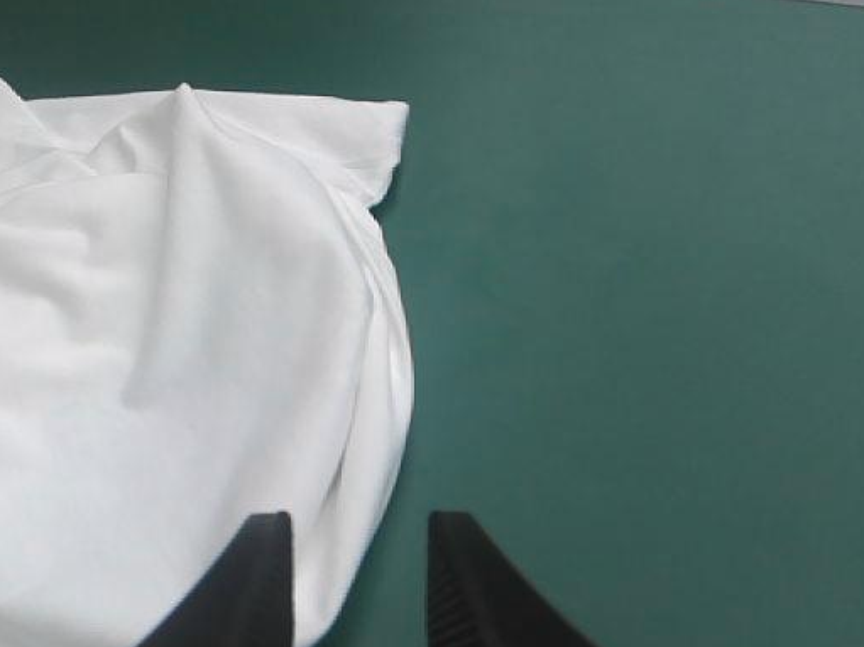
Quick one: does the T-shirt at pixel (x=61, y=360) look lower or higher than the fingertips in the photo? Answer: higher
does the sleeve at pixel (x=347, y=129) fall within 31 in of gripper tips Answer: yep
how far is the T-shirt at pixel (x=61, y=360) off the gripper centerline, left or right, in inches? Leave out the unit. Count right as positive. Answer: -5
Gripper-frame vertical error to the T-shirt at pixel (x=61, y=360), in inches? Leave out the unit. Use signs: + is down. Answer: 2
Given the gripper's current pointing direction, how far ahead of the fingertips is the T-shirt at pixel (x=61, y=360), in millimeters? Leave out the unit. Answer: 224
